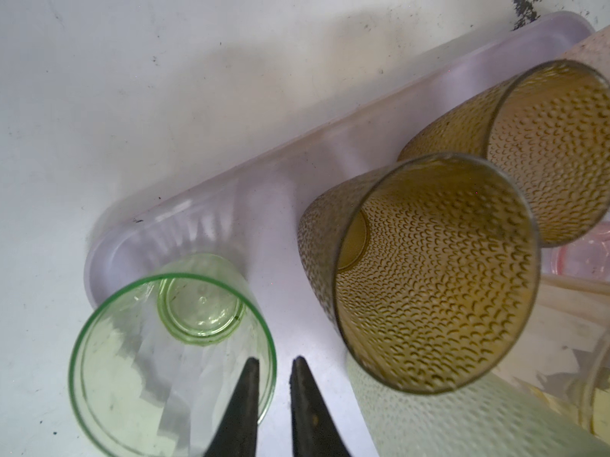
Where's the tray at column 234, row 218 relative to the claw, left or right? Left
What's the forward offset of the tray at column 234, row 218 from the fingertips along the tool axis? 0.091 meters
